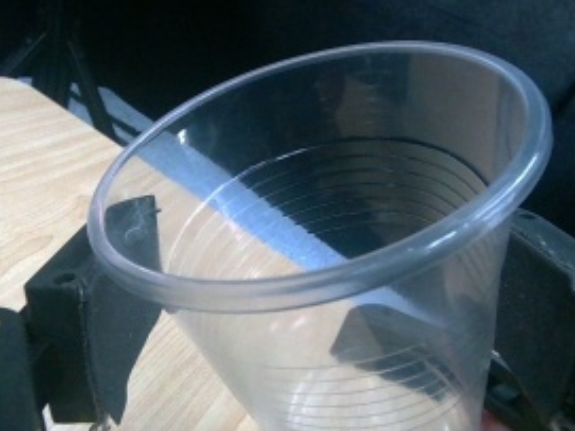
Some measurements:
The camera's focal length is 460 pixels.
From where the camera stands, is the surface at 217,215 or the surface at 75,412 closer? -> The surface at 75,412.
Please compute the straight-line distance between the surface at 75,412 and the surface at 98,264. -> 0.025 m.
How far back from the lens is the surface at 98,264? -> 0.072 m.
